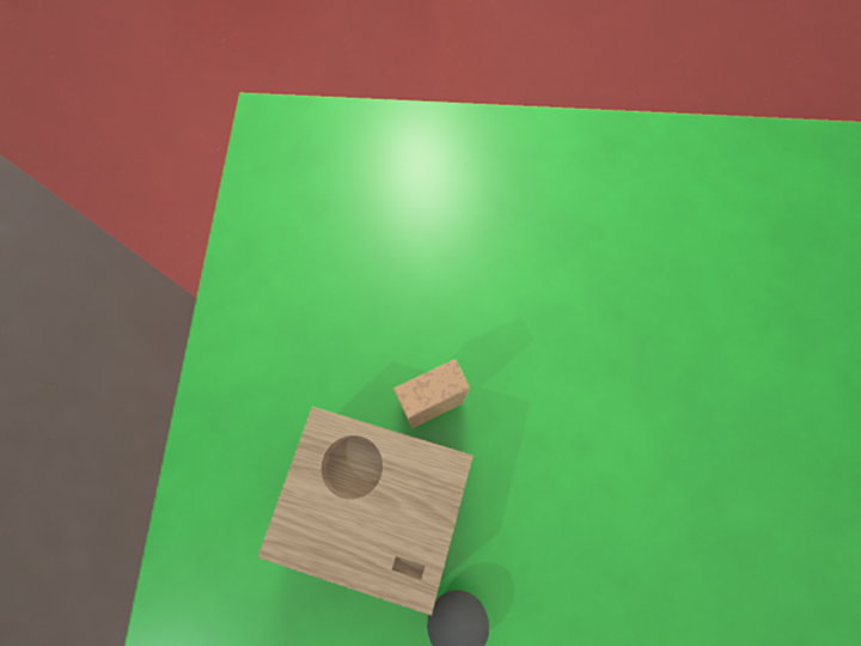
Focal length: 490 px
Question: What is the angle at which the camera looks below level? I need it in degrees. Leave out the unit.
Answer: 73

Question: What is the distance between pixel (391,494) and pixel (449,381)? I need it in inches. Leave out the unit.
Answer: 3

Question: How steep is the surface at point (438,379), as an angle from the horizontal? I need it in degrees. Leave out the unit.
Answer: 0

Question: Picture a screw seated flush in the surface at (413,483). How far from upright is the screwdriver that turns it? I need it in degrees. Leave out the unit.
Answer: 0

